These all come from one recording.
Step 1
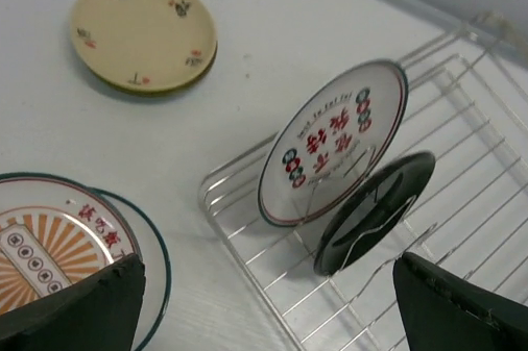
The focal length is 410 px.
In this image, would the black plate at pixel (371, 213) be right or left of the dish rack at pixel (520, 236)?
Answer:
left
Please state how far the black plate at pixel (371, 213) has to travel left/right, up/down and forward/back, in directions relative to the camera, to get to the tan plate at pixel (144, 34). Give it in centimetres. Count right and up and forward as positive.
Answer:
-22.1, 19.0, 9.7
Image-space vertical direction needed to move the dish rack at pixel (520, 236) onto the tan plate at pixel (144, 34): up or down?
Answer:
up
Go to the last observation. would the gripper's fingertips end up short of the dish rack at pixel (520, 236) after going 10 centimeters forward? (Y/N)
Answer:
Y
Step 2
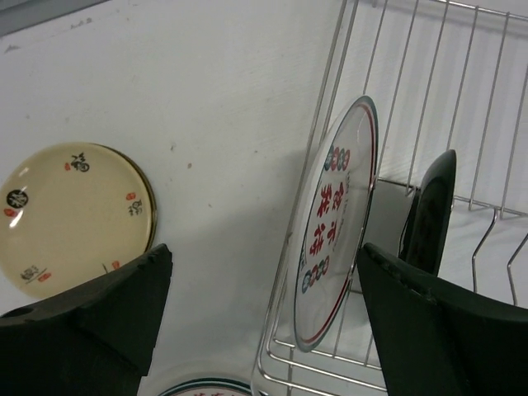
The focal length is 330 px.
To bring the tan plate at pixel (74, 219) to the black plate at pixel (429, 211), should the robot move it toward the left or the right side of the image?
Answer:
right
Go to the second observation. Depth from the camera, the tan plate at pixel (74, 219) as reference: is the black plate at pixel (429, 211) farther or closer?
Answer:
closer
